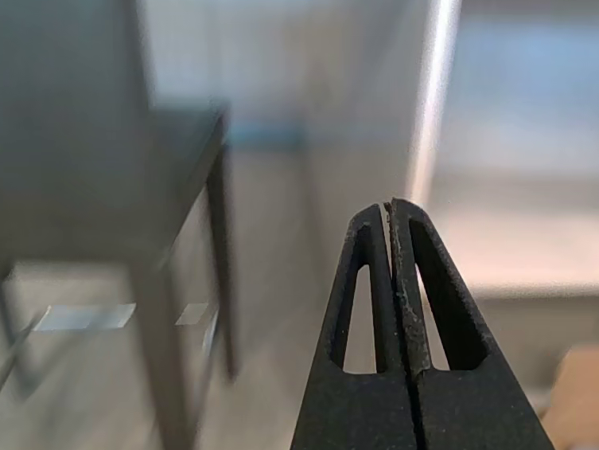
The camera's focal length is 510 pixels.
Question: Along the camera's depth axis, how much farther is the surface at (234, 401) than the surface at (138, 239)?
1. 59.5 cm 2. 142.3 cm 3. 92.0 cm
Answer: 1

Question: Tell me if the surface at (299, 262) is farther away than the surface at (281, 135).
1. No 2. Yes
Answer: 1

Question: What is the true 3D distance from the surface at (138, 239) to the surface at (118, 215)?
1. 2.6 cm 2. 5.1 cm 3. 10.1 cm
Answer: 1

Question: checking depth order, the surface at (350, 160) or the surface at (169, 191) nearer the camera?
1. the surface at (169, 191) 2. the surface at (350, 160)
Answer: 1

Question: Depth to the surface at (118, 215), please.
1. 42.9 cm 2. 79.5 cm
Answer: 1

